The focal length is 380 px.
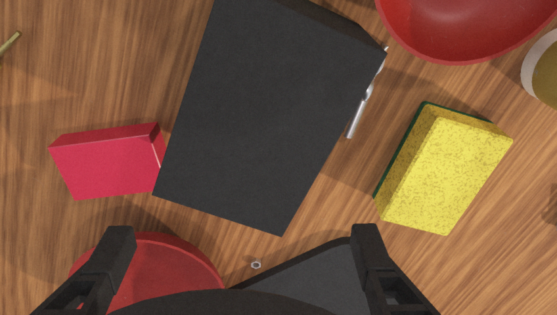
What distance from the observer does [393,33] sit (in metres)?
0.241

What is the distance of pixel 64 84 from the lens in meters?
0.293

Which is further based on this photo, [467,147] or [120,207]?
[120,207]

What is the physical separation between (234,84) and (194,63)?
0.023 meters

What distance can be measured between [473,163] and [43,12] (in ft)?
1.099

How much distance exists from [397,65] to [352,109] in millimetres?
96

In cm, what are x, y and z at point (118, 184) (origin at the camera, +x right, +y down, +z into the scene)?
(-13.2, 2.3, 31.0)

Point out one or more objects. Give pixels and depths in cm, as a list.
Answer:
- bowl (160, 270): 38.9 cm
- sponge (439, 168): 29.2 cm
- nut (255, 265): 38.9 cm
- box (265, 109): 21.5 cm

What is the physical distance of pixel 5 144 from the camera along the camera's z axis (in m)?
0.319

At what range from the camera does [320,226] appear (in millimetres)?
366

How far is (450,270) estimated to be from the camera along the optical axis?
39.7 cm

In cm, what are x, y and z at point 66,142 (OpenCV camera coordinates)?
(-16.8, -1.2, 29.8)

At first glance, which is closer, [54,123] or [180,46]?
[180,46]

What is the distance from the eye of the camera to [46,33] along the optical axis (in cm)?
27.3

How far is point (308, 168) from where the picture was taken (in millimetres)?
235

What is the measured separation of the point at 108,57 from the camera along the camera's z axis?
0.926 ft

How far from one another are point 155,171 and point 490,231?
322mm
